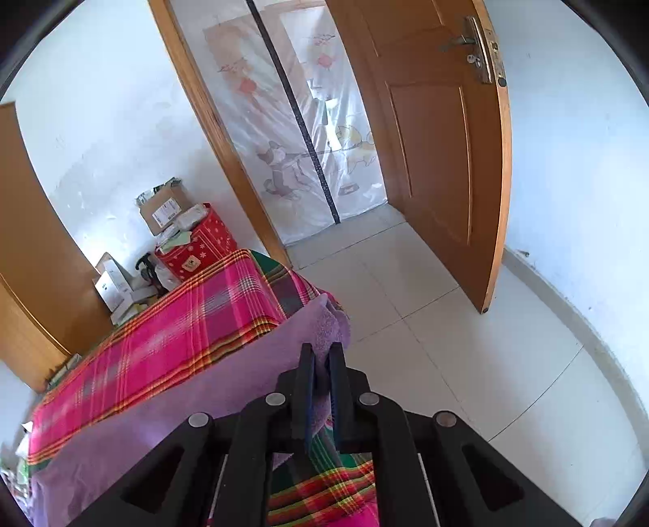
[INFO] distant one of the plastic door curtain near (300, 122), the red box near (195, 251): plastic door curtain
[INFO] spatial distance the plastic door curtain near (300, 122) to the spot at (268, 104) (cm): 21
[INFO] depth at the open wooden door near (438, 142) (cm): 70
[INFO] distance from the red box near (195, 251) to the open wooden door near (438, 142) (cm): 100
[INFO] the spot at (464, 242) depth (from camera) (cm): 83
